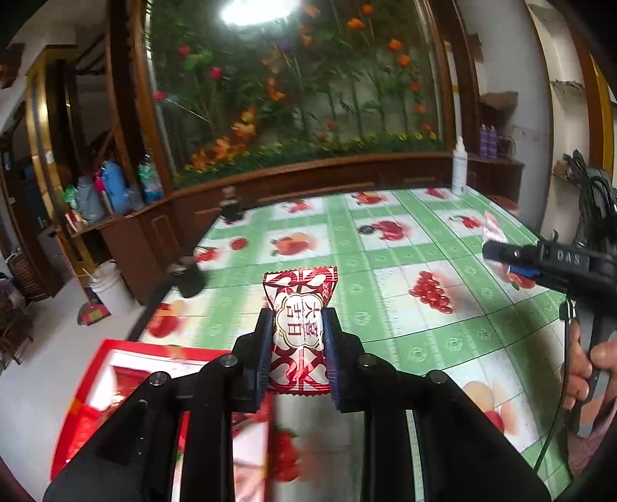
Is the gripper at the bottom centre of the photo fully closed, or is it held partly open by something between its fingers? Held partly open
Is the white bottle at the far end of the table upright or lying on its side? Upright
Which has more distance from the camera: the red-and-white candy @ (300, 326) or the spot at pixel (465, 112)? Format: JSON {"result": "spot at pixel (465, 112)"}
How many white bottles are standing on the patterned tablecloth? One
